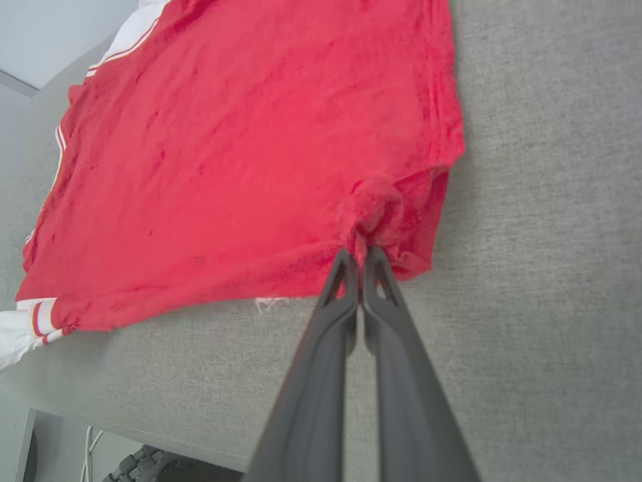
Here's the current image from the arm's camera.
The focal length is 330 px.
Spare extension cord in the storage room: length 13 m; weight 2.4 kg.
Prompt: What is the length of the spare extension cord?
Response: 13 m

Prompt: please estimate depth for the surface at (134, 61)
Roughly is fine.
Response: 0.36 m.

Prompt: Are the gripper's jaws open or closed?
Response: The jaws are closed, with their tips pinching the fabric.

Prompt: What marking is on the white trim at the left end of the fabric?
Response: It has red stripes on it.

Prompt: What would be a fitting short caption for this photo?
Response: Gripper pinching a red garment

